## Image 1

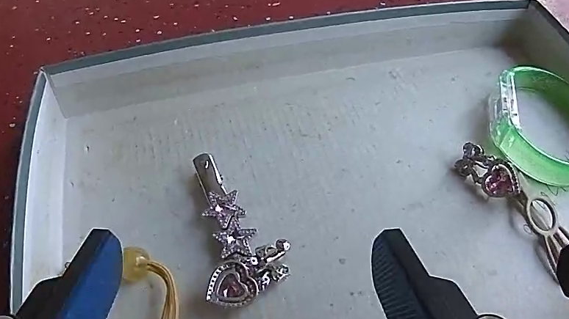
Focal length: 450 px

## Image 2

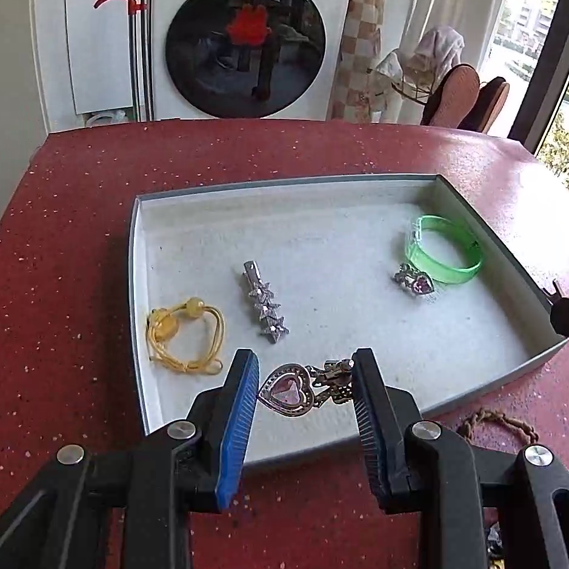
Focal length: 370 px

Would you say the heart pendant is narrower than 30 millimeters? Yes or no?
Yes
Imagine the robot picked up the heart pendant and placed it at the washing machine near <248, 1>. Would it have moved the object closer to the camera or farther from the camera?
Farther
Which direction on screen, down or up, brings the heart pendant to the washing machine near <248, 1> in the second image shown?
Up
